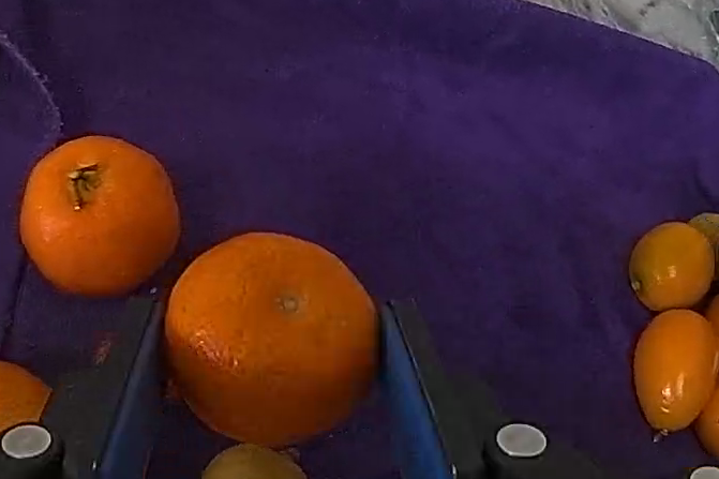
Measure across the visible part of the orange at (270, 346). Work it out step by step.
Real size ~ 3.8 cm
Edges: (254, 444), (289, 236)
Size in the image = sqrt((289 - 254)**2 + (444 - 236)**2) = 211 px
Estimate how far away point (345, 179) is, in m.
0.216
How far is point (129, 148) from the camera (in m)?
0.165
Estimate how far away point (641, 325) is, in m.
0.205
